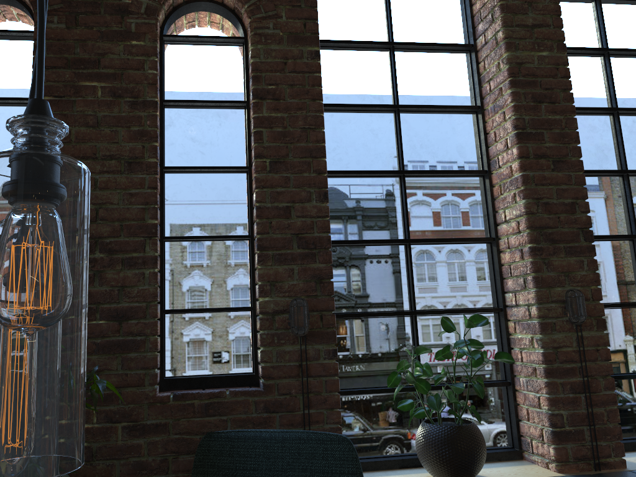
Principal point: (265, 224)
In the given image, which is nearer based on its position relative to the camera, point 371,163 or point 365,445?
point 365,445

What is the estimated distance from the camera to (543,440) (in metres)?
2.35

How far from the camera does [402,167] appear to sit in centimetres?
270

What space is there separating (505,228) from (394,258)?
0.54 m

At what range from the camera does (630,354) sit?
8.86 feet

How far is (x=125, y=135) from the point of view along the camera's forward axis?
2284mm

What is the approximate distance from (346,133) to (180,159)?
0.85m

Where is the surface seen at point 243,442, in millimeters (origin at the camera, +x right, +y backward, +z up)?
(-77, -1949, -777)

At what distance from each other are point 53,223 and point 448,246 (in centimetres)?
253

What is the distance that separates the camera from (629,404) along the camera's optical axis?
2653 mm

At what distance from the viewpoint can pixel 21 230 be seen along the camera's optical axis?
1.20 ft

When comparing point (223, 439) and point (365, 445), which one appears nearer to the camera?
point (223, 439)

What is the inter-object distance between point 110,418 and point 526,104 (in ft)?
7.45

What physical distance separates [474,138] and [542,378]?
3.93ft

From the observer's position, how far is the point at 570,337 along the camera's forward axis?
7.77ft

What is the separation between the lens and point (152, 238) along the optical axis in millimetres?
2222

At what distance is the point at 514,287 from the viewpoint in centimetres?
254

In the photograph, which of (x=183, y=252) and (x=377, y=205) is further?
(x=377, y=205)

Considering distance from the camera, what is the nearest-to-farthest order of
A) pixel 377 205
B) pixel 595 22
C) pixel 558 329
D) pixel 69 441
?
pixel 69 441 → pixel 558 329 → pixel 377 205 → pixel 595 22

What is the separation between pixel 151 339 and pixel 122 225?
48 cm

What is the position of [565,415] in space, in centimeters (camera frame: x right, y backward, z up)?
(126, -231, -80)

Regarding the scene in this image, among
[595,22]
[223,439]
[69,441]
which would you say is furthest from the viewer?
[595,22]

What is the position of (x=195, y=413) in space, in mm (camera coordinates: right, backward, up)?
(-270, -2120, -734)
